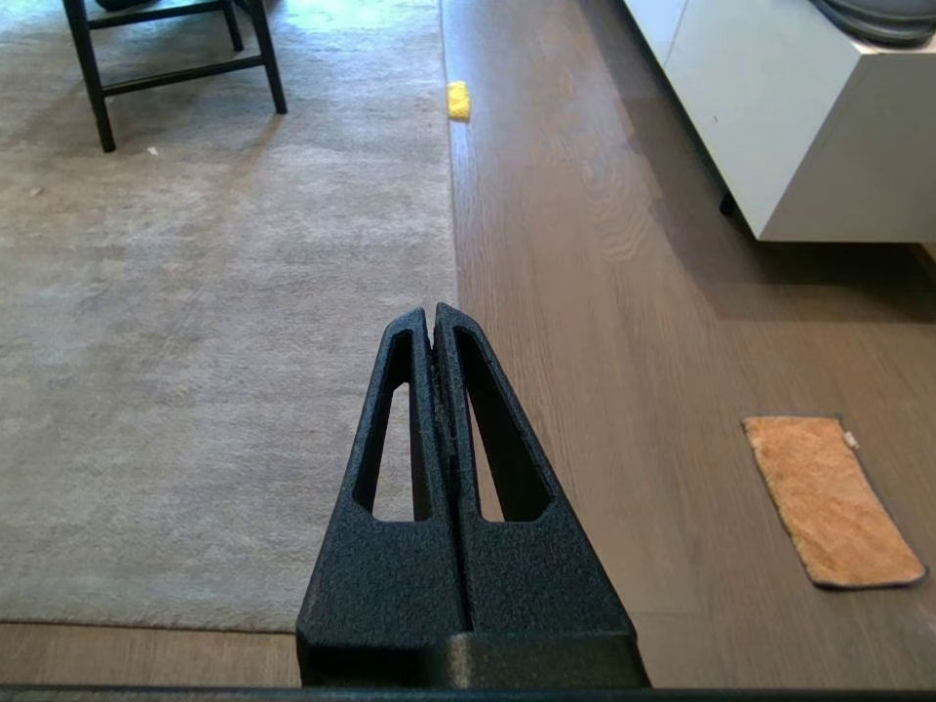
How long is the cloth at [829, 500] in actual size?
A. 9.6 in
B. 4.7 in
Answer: A. 9.6 in
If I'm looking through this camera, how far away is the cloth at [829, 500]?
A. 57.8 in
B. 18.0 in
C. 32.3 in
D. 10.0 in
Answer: C. 32.3 in
